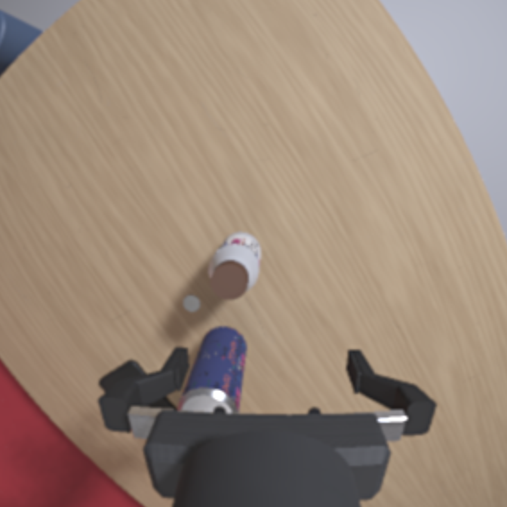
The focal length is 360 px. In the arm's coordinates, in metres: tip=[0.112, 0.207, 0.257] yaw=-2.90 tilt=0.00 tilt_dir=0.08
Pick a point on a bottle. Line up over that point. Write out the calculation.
Bottle: pixel (233, 273)
Going straight down, the gripper lands at: (270, 258)
Offset right in the picture: about -0.028 m
Offset up in the picture: about 0.013 m, ignoring height (the point only appears below the landing spot because of the viewpoint)
Picture right, in the arm's axes = (cos(yaw), sin(yaw)) = (cos(-2.90), sin(-2.90)) = (-0.971, -0.239)
Picture up, in the arm's axes = (-sin(yaw), cos(yaw)) = (0.239, -0.971)
Move = offset right * picture right + offset up * picture up = -0.028 * (-0.971, -0.239) + 0.013 * (0.239, -0.971) = (0.030, -0.006) m
New position = tip + move = (0.112, 0.207) + (0.030, -0.006) = (0.142, 0.201) m
Distance to move = sqrt(0.030^2 + (-0.006)^2) = 0.031 m
Lined up to begin with (within 0.02 m)? 0.031 >= 0.02, so no
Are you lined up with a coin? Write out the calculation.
Coin: pixel (192, 303)
Going straight down, the gripper lands at: (270, 258)
Offset right in the picture: about -0.086 m
Offset up in the picture: about -0.052 m
Picture right, in the arm's axes = (cos(yaw), sin(yaw)) = (cos(-2.90), sin(-2.90)) = (-0.971, -0.239)
Picture up, in the arm's axes = (-sin(yaw), cos(yaw)) = (0.239, -0.971)
Move = offset right * picture right + offset up * picture up = -0.086 * (-0.971, -0.239) + (-0.052) * (0.239, -0.971) = (0.071, 0.071) m
New position = tip + move = (0.112, 0.207) + (0.071, 0.071) = (0.183, 0.278) m
Distance to move = sqrt(0.071^2 + 0.071^2) = 0.100 m
Lined up (within 0.02 m)? 0.100 >= 0.02, so no
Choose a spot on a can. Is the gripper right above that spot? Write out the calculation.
Can: pixel (215, 373)
Going straight down, the gripper lands at: (270, 258)
Offset right in the picture: about -0.046 m
Offset up in the picture: about -0.078 m
Picture right, in the arm's axes = (cos(yaw), sin(yaw)) = (cos(-2.90), sin(-2.90)) = (-0.971, -0.239)
Picture up, in the arm's axes = (-sin(yaw), cos(yaw)) = (0.239, -0.971)
Move = offset right * picture right + offset up * picture up = -0.046 * (-0.971, -0.239) + (-0.078) * (0.239, -0.971) = (0.026, 0.087) m
New position = tip + move = (0.112, 0.207) + (0.026, 0.087) = (0.138, 0.294) m
Distance to move = sqrt(0.026^2 + 0.087^2) = 0.091 m
Lined up (within 0.02 m)? 0.091 >= 0.02, so no
